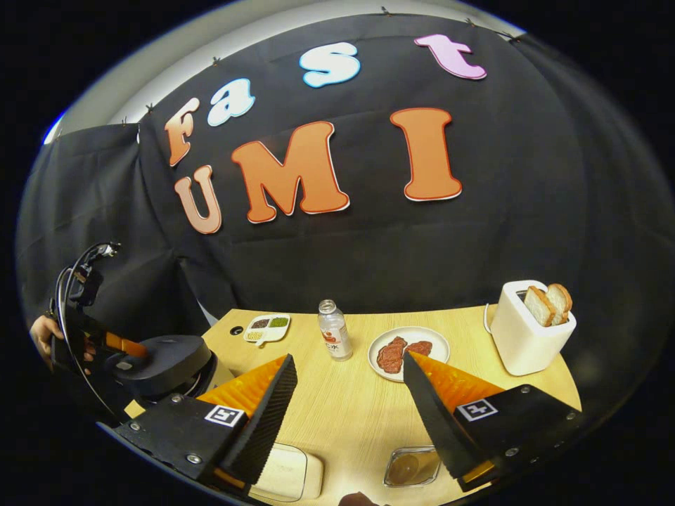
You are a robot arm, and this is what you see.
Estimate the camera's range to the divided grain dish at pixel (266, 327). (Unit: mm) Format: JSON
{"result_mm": 695}
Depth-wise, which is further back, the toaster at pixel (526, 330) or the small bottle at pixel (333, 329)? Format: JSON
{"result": "small bottle"}
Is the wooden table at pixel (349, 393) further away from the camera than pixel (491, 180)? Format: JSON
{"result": false}
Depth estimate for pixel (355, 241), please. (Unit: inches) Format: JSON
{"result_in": 26.4}
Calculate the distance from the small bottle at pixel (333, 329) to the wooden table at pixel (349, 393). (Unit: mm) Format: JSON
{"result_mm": 174}
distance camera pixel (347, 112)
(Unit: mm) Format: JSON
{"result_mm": 517}
